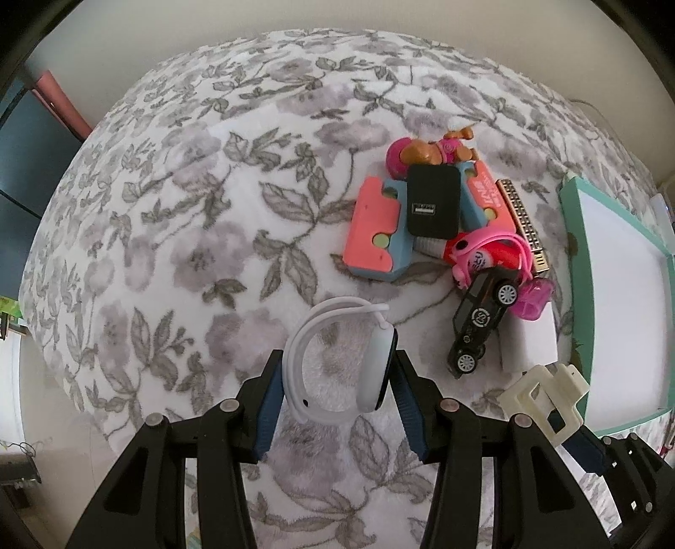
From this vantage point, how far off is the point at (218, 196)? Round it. 20cm
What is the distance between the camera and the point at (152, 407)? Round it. 16cm
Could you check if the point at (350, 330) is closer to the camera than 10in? yes
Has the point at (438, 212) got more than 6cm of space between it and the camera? yes
